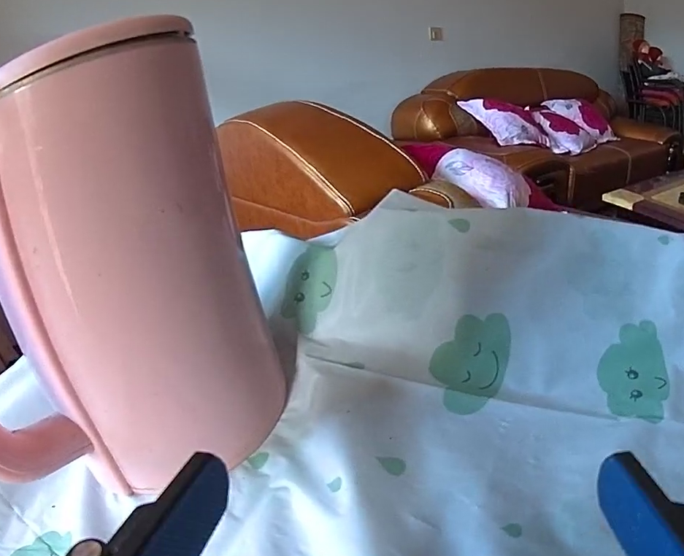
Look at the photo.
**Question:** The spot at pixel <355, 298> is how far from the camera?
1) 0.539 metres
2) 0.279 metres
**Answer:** 2

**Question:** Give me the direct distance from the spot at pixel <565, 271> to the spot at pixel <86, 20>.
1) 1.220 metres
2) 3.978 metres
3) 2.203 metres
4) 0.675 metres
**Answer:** 3

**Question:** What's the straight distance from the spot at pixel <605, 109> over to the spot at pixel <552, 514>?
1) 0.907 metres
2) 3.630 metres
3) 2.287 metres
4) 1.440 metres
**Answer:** 2

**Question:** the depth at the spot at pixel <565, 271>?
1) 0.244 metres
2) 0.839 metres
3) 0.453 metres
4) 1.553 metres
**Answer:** 1

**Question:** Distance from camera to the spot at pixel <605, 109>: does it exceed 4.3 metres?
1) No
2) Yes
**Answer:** 1

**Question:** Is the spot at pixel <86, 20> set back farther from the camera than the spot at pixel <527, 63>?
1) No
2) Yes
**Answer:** 1

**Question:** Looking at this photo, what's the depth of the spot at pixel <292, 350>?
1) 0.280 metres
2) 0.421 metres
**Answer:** 1

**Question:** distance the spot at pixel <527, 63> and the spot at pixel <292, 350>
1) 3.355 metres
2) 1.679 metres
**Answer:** 1

